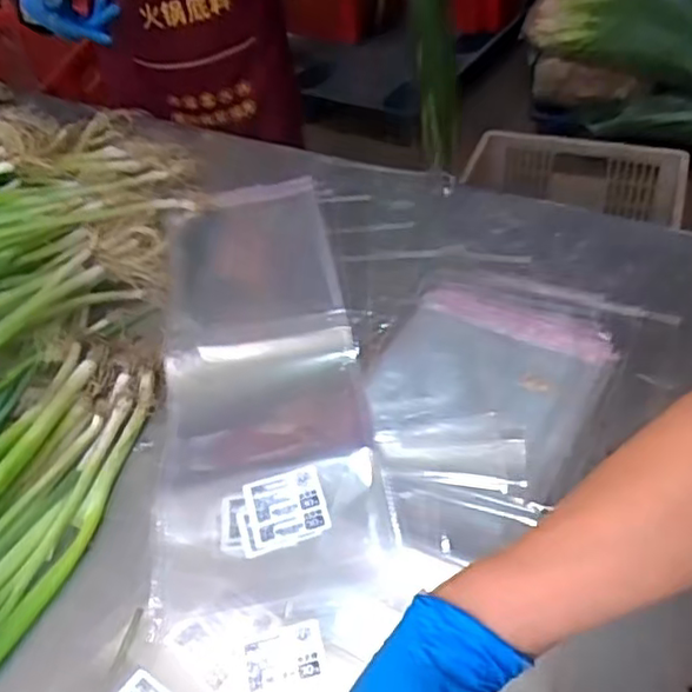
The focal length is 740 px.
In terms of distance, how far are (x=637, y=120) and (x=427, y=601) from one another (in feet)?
7.069

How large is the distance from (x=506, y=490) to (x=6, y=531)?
16.24 inches

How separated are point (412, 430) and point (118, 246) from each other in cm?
42.8

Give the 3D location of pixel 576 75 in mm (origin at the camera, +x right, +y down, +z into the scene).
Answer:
(689, -809, 2214)

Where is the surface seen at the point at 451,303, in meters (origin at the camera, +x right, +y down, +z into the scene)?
(0.111, -0.045, 0.779)

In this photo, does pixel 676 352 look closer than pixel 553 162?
Yes

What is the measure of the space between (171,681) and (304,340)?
0.338 metres

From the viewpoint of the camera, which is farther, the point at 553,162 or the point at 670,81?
the point at 670,81

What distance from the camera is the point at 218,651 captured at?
0.525m

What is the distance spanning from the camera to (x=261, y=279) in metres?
0.843

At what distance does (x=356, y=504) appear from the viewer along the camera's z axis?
59.1 cm

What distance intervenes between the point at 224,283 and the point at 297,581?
1.266 ft

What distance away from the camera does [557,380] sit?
688 mm

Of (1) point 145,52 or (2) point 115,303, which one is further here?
(1) point 145,52

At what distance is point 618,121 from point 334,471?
6.470 feet

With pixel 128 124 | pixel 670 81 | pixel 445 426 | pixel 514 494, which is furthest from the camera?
pixel 670 81

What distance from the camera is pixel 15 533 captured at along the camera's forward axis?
24.25 inches

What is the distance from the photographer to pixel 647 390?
0.675 metres

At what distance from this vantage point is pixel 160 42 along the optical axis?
4.405 feet

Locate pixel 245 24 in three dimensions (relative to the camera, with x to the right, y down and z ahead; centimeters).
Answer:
(-18.2, -58.2, 133.8)

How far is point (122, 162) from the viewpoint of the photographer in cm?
101.2

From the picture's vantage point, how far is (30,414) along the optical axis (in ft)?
2.191

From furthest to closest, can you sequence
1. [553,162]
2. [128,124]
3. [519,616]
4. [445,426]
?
[553,162] → [128,124] → [445,426] → [519,616]
